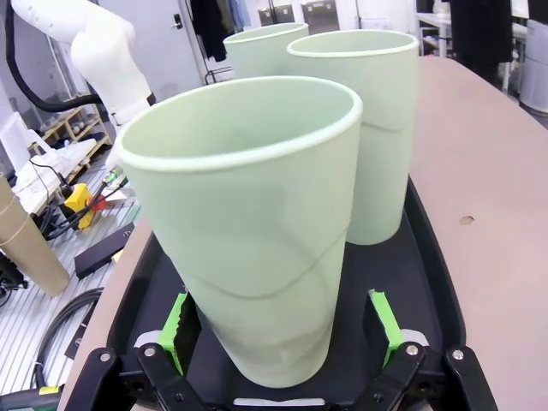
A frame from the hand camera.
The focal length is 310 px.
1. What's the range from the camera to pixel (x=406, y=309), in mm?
198mm.
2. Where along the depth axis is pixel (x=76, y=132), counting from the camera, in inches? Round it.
101in.
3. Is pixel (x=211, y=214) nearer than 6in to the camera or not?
Yes.
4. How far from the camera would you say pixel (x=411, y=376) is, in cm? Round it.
8cm.
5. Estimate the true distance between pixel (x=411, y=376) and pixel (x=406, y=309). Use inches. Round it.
5in.
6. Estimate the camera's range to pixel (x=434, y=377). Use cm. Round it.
8cm.
